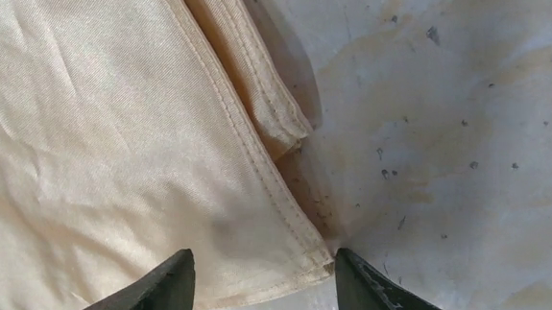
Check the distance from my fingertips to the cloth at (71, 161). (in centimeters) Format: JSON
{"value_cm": 10.5}
